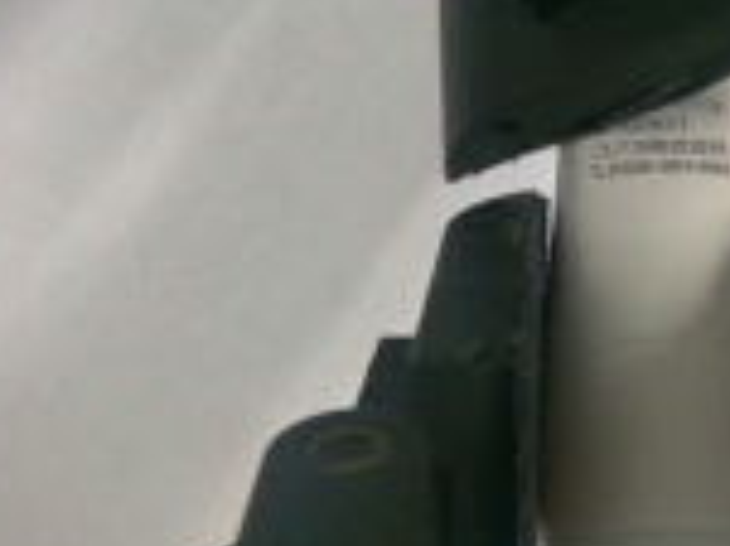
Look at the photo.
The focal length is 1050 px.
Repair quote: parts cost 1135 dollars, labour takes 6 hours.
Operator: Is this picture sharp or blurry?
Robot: It is blurry, with soft edges and little fine detail.
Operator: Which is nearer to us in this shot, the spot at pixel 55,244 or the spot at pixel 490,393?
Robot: spot at pixel 490,393
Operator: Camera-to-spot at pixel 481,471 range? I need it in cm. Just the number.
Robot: 6.9
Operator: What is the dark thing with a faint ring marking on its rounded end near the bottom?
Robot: It looks like part of the robot's gripper.
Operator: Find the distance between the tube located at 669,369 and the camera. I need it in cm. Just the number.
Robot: 7.5
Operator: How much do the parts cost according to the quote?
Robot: The parts cost 1135 dollars.
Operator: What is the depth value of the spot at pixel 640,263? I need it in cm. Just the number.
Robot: 7.9
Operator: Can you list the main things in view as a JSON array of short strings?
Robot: ["dark gripper parts", "off-white object with printed text", "pale background surface"]
